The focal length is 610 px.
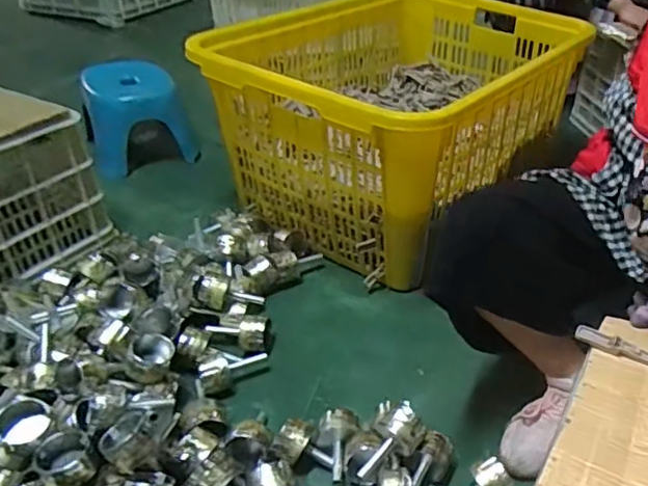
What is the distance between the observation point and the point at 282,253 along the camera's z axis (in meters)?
1.253

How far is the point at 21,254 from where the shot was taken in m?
1.270

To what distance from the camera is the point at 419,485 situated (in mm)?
844

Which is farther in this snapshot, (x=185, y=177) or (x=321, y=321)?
(x=185, y=177)

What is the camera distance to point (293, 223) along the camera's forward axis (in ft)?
4.465

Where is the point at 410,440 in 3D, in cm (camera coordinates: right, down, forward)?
(12.1, 27.3, 83.0)

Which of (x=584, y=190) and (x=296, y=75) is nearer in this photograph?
(x=584, y=190)

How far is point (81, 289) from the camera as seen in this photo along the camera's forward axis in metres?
1.209

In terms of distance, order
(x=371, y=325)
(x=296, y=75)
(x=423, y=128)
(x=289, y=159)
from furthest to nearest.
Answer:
(x=296, y=75)
(x=289, y=159)
(x=371, y=325)
(x=423, y=128)

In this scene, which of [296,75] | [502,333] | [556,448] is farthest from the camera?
[296,75]

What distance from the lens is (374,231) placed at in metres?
1.182

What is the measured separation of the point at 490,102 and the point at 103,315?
78.1 centimetres

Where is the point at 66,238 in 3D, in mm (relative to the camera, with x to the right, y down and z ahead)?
(-491, -8, 1342)

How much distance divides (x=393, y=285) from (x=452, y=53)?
89.1 centimetres

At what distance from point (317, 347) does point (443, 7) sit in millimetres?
1137

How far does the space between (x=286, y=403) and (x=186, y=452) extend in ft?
0.658

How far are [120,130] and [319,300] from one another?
0.774 meters

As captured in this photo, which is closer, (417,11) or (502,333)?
(502,333)

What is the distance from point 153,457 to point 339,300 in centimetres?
45.2

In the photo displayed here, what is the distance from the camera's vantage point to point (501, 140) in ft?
4.135

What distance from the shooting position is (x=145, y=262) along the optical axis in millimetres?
1232

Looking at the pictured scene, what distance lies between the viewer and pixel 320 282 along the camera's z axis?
1273 mm

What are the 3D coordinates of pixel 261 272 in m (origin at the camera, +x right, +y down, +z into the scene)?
(-0.111, 0.057, 1.211)
